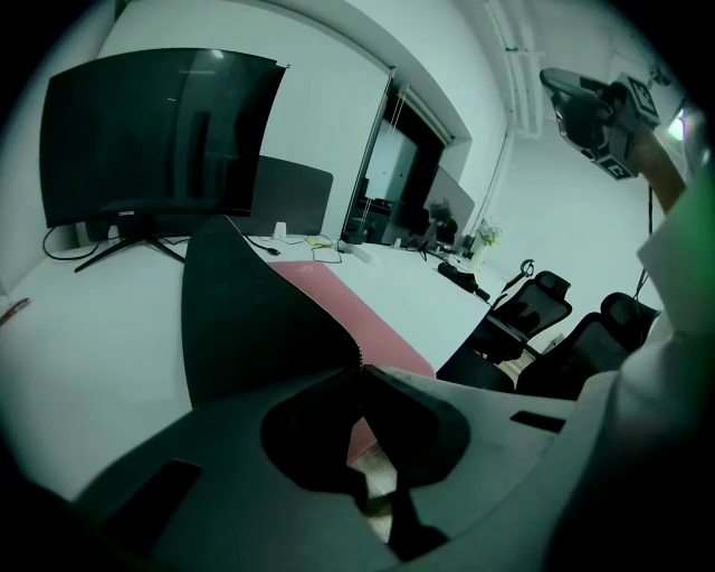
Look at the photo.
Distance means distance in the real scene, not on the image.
Straight-line distance, pixel column 348, row 261 to pixel column 303, row 272: 19 cm.
The direct distance between pixel column 371, row 296 and pixel column 485, row 213 works out to 251 cm.
Pixel column 397, row 292 is at a depth of 46 cm.
Of pixel column 485, row 213 and pixel column 348, row 261, the shallower in depth is pixel column 348, row 261.
